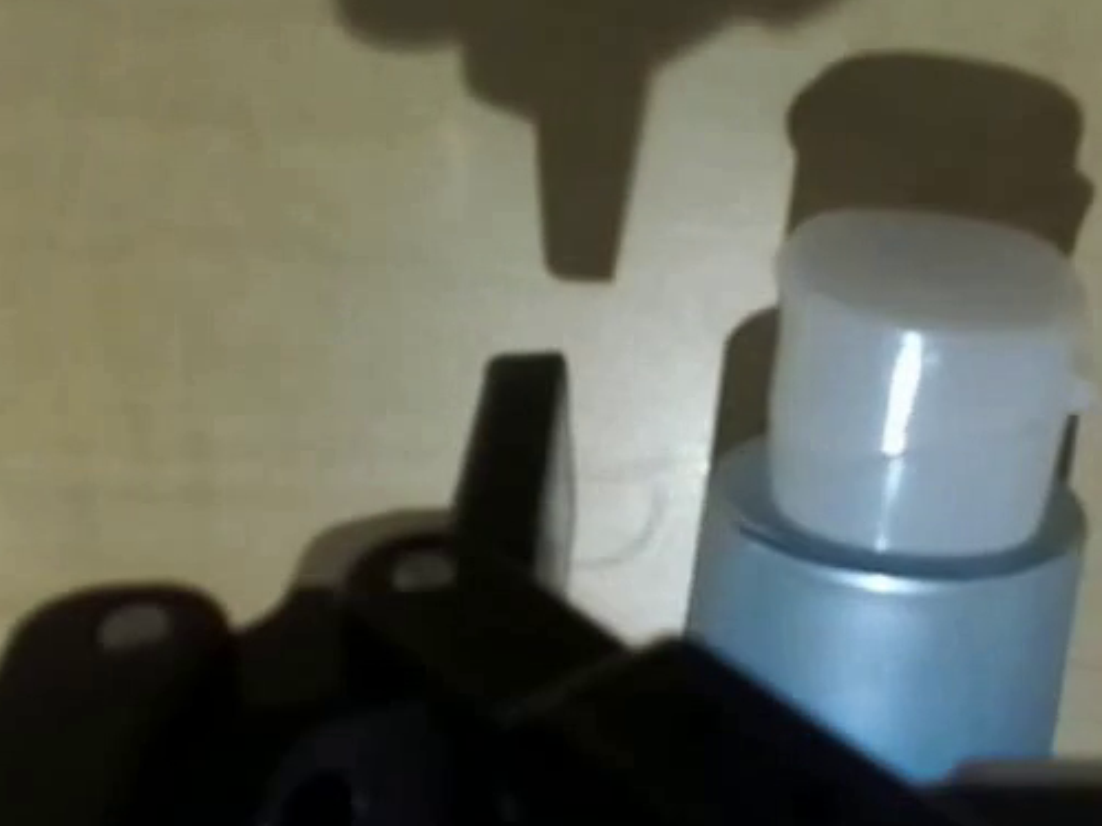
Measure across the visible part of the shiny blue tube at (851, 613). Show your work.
Physical span ≈ 4.0 cm
Edge pixels: (694, 590), (1068, 645)
Apparent span = √((1068 - 694)² + (645 - 590)²) = 378 px
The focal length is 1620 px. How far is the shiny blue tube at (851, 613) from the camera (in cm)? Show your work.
Depth = focal length × physical span / apparent span = 1620 × 4.0 / 378 = 17.1 cm
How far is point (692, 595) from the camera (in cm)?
18.8
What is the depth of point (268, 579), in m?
0.199
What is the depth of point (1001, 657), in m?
0.167
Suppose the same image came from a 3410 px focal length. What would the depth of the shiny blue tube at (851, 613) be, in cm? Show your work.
Depth = focal length × physical span / apparent span = 3410 × 4.0 / 378 = 36.1 cm
